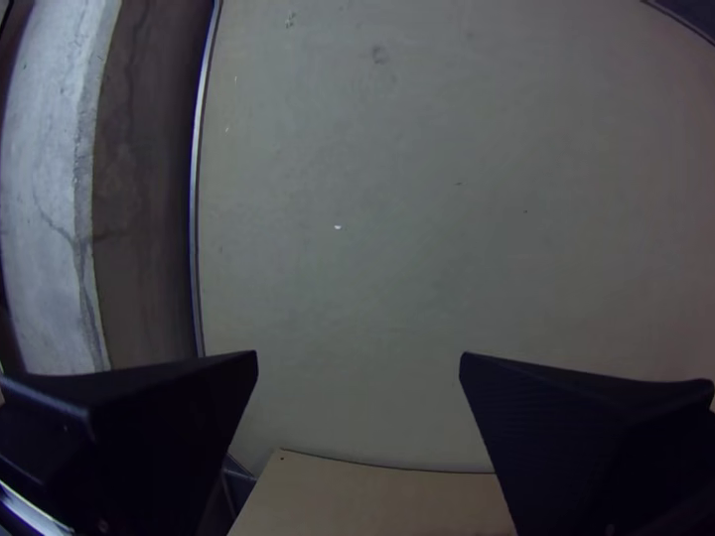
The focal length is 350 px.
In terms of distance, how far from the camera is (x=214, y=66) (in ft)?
1.87

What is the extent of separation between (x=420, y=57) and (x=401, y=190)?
0.25m

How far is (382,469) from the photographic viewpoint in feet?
1.99

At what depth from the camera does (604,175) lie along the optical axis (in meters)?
0.48

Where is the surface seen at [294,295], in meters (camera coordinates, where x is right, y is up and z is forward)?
(-0.114, -0.049, 0.616)

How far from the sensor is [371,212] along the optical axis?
56.9 centimetres

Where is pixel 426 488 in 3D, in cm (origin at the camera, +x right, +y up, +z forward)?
(13.2, -42.3, 54.9)

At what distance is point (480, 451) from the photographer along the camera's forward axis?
600 millimetres

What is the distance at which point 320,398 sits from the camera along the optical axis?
2.104ft

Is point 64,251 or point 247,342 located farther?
point 247,342

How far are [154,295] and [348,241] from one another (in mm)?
368

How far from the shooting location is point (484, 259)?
0.55 meters

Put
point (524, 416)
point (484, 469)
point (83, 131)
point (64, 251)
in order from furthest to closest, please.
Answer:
point (484, 469), point (64, 251), point (83, 131), point (524, 416)

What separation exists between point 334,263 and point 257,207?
0.572 ft

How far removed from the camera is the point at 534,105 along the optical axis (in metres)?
0.49

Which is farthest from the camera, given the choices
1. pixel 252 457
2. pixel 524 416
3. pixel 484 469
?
pixel 252 457

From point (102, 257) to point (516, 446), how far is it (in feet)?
1.86

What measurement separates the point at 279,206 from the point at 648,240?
70.8cm

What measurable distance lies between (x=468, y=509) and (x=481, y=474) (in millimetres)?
106

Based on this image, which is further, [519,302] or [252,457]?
[252,457]

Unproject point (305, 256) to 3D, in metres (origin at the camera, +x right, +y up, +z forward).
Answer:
(-0.091, 0.020, 0.601)

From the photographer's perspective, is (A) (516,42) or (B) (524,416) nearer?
(B) (524,416)

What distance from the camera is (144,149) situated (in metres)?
0.48
